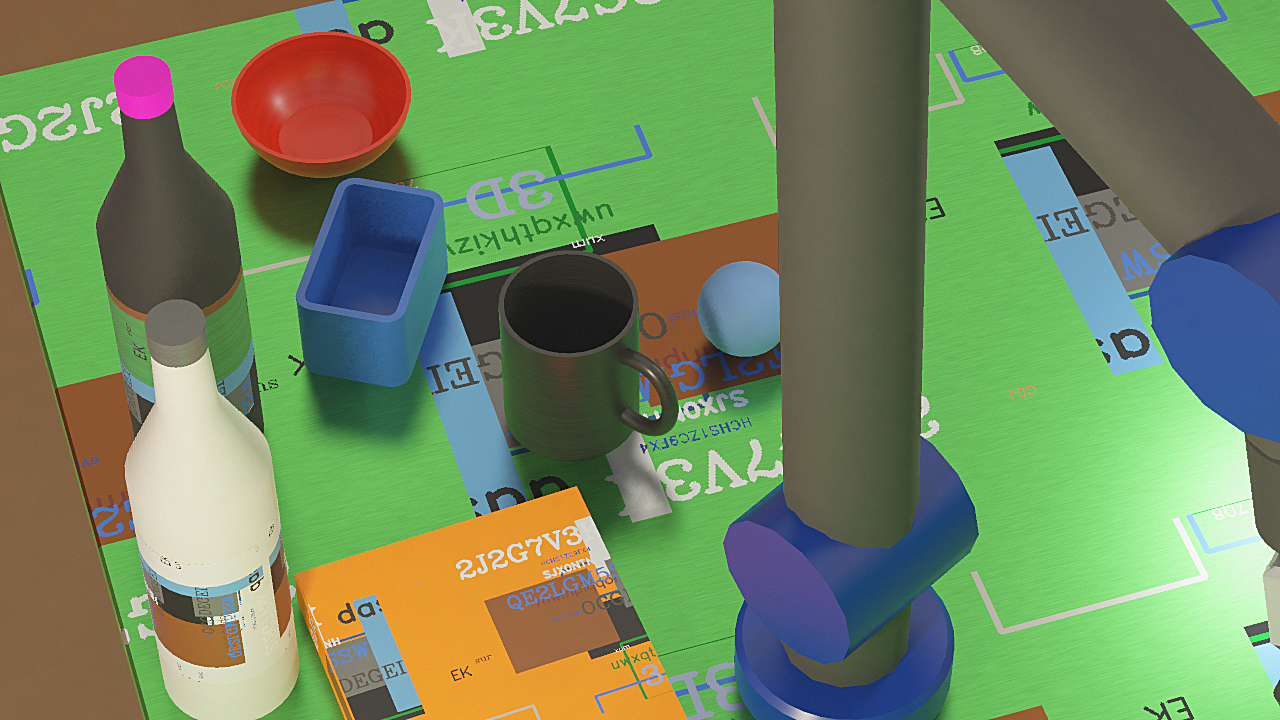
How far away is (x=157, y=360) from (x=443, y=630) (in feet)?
0.95

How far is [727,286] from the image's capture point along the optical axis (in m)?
2.14

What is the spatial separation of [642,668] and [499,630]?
83 mm

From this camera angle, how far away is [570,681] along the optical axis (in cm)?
200.1

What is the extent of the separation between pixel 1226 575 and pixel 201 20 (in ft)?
4.99

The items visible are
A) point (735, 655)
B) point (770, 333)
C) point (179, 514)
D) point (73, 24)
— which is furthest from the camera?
point (73, 24)

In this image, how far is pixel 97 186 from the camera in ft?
7.45

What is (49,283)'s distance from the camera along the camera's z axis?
2.22 metres

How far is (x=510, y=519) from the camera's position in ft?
6.80

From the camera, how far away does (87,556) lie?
9.693ft

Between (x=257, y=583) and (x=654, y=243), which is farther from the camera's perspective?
(x=654, y=243)

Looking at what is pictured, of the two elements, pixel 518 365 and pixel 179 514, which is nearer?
pixel 179 514

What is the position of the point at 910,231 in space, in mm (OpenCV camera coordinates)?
(128, -61, 1732)

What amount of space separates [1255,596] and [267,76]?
2.283 feet

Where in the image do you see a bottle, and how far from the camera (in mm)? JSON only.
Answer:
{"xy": [209, 534], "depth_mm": 1881}

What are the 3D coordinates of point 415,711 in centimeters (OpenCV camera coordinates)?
(-12.2, 19.1, 198.9)

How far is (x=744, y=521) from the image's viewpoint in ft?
6.26

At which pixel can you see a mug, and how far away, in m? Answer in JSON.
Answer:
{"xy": [580, 385], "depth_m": 2.077}

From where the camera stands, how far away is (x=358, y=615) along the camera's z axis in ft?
6.66
